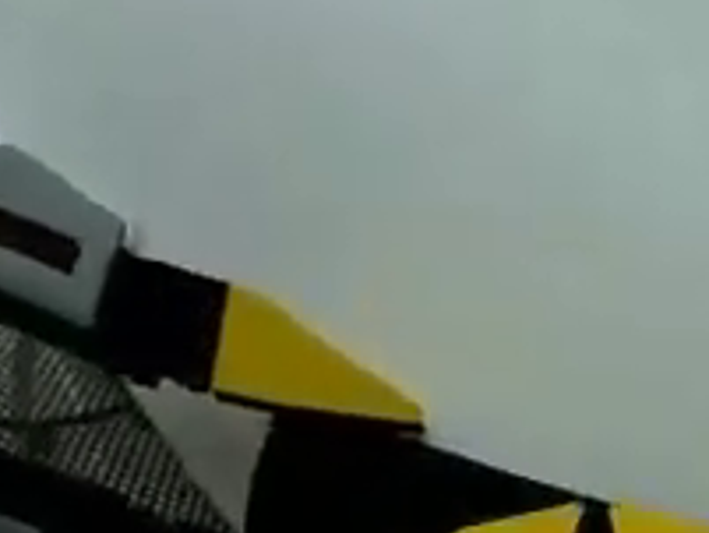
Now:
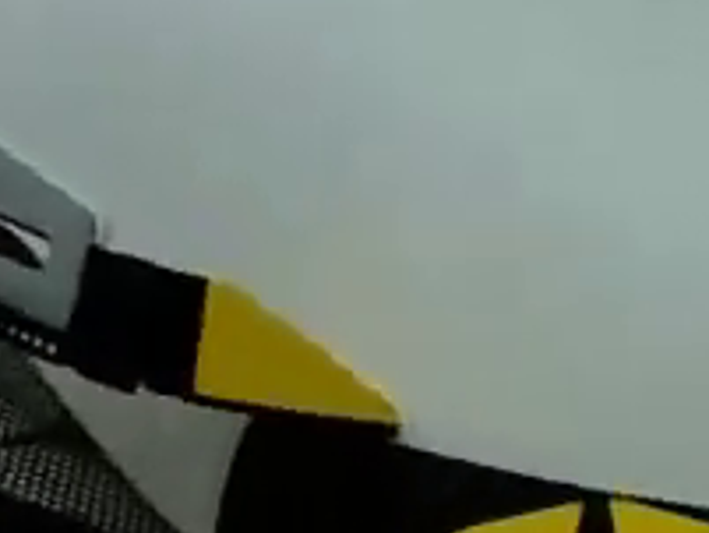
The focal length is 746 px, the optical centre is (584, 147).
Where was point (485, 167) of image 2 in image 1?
[533, 165]
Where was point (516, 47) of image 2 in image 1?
[573, 49]
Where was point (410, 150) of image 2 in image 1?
[465, 146]
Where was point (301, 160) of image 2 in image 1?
[362, 152]
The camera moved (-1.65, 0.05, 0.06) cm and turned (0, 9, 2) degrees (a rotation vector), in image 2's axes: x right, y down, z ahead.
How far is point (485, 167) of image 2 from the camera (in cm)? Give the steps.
Same point in image 1: (533, 165)
Lens distortion: small
Without the rotation = (533, 165) rotated by (0, -9, -2) degrees = (414, 169)
Disparity in x = 414 - 485 = -71 px
Pixels from centre = 414 - 584 = -170 px
Depth = (focal length · move right - pixels from centre · move ahead) / disparity = (746 · (-1.65) - (-170) · 0.06) / (-71) = (-1230.9 - (-10.2)) / (-71) = -1220.7 / (-71) = 17.2 cm
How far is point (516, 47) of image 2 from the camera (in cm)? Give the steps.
Same point in image 1: (573, 49)
Lens distortion: small
Without the rotation = (573, 49) rotated by (0, -9, -2) degrees = (451, 50)
Disparity in x = 451 - 516 = -65 px
Pixels from centre = 451 - 584 = -133 px
Depth = (focal length · move right - pixels from centre · move ahead) / disparity = (746 · (-1.65) - (-133) · 0.06) / (-65) = (-1230.9 - (-7.98)) / (-65) = -1222.92 / (-65) = 18.8 cm
